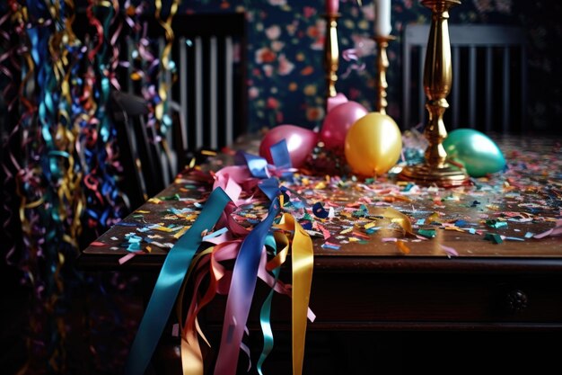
Input: i need the depth for the dark wooden chair at (471, 77)
Output: I'd estimate 334 centimeters.
Input: depth check: the tall candle holder at (331, 54) beyond the pink balloon at (293, 140)?
Output: Yep.
Input: The yellow balloon at (373, 145): more than 130 centimeters from the lens or not?
Output: Yep.
Input: What's the distance to the green balloon at (474, 152) from the camera position?
Output: 209 centimeters or so.
Input: distance from camera to the point at (232, 81)?
Output: The depth is 406 centimeters.
Input: What's the distance between the yellow balloon at (373, 145) and the pink balloon at (293, 140)?
Output: 22 centimeters or so.
Input: I want to know how far the tall candle holder at (331, 54) is from the dark wooden chair at (471, 77).
Output: Just about 97 centimeters.
